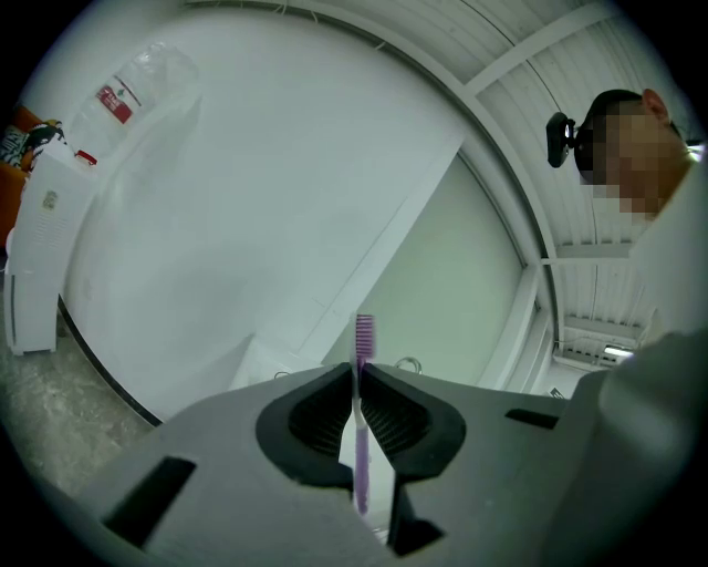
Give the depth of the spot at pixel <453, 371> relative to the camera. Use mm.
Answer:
The spot at pixel <453, 371> lies at roughly 1056 millimeters from the camera.
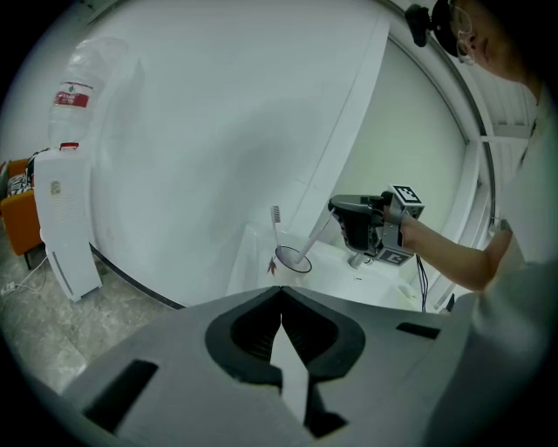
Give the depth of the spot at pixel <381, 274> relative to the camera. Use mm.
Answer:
The spot at pixel <381, 274> lies at roughly 596 millimeters from the camera.
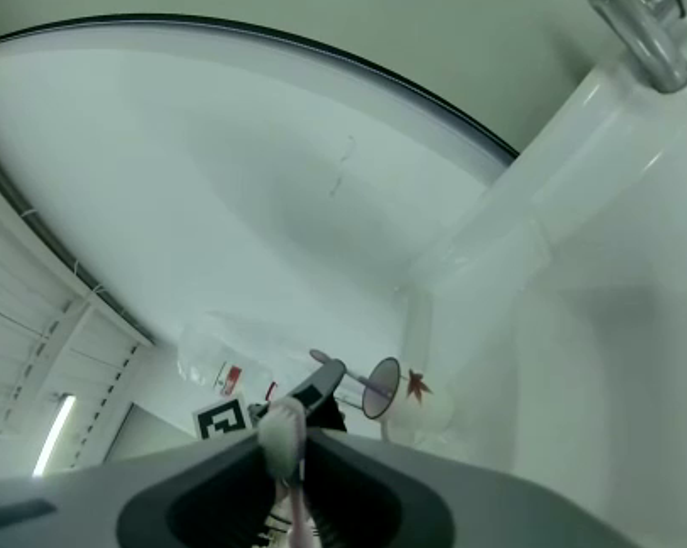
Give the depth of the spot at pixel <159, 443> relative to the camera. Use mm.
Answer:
The spot at pixel <159, 443> lies at roughly 2497 millimeters from the camera.
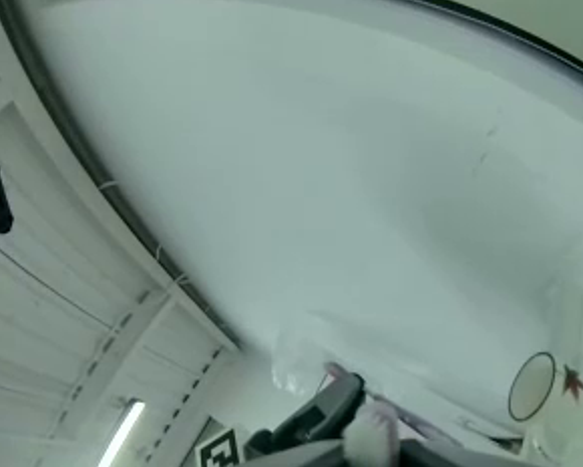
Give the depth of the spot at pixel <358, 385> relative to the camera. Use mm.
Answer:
The spot at pixel <358, 385> lies at roughly 274 millimeters from the camera.
